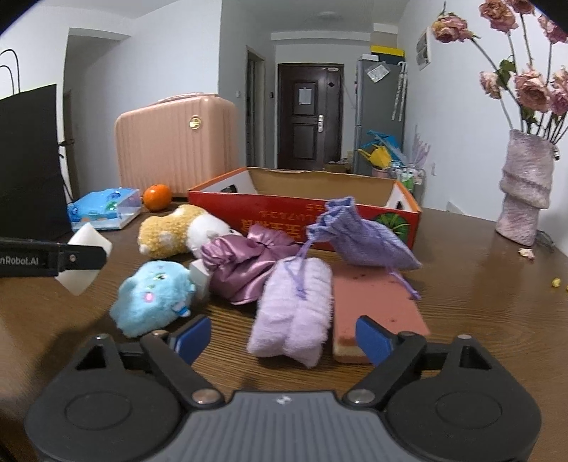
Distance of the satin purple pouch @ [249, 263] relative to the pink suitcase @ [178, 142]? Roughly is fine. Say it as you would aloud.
Four hundred twenty-three millimetres.
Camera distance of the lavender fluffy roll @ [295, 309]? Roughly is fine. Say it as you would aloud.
One hundred eighty-seven millimetres.
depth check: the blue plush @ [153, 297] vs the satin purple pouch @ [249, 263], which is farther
The satin purple pouch.
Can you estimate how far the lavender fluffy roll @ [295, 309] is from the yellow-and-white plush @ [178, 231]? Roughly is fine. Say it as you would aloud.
Two hundred four millimetres.
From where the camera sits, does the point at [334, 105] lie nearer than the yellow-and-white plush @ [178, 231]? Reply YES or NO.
NO.
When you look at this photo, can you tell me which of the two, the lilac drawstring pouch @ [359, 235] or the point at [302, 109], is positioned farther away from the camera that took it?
The point at [302, 109].
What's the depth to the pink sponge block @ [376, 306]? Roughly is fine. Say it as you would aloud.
One hundred ninety-nine millimetres.
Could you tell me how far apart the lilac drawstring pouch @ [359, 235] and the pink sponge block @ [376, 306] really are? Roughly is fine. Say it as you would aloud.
Sixty-three millimetres.
